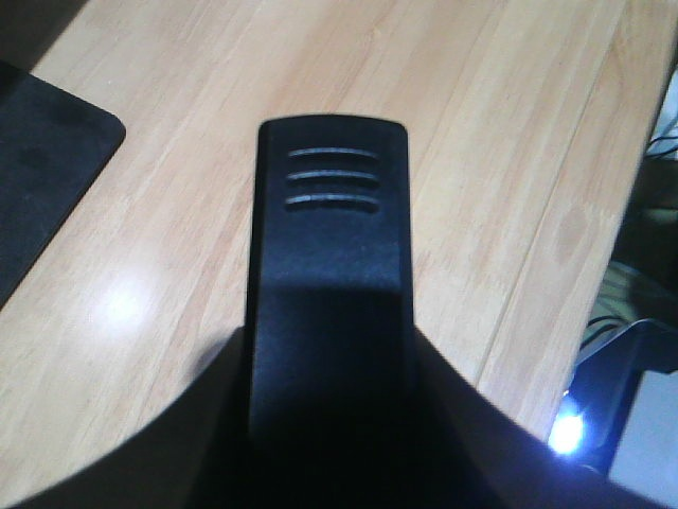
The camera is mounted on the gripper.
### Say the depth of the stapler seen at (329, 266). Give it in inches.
4 inches

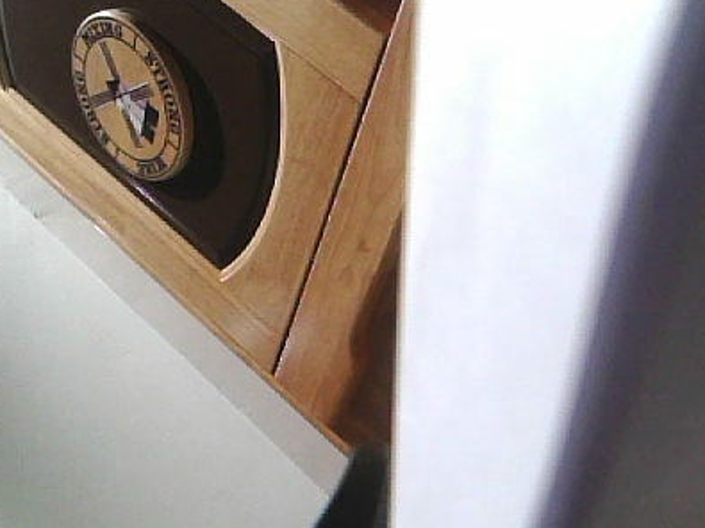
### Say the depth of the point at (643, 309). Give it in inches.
5 inches

